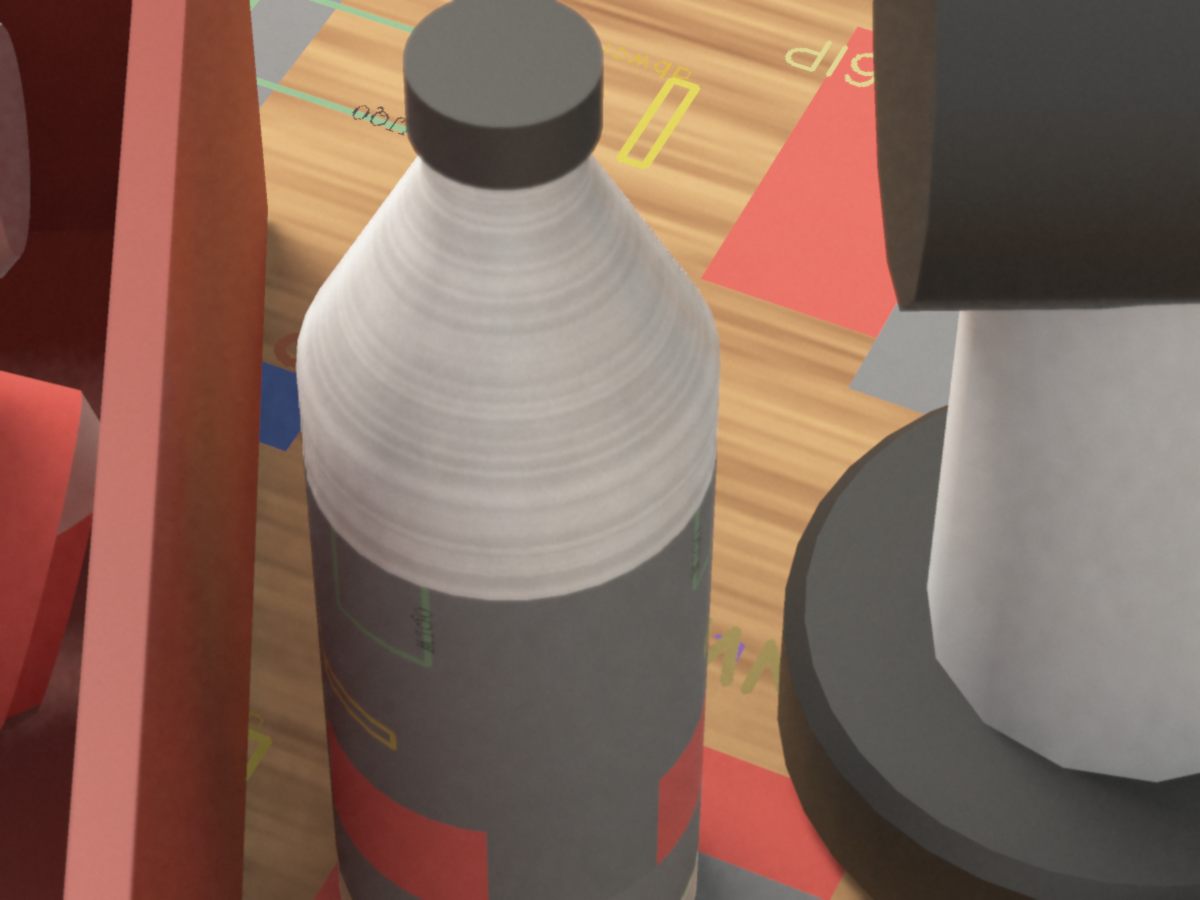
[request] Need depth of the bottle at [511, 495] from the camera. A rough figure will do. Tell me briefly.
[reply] Approximately 56 cm.
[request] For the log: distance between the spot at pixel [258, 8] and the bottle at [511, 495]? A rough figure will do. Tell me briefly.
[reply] ~33 cm
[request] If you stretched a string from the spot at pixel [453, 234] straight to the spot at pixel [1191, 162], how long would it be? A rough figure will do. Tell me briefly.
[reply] About 11 cm, straight-line.
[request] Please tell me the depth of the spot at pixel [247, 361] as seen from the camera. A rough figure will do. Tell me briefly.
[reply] Roughly 74 cm.
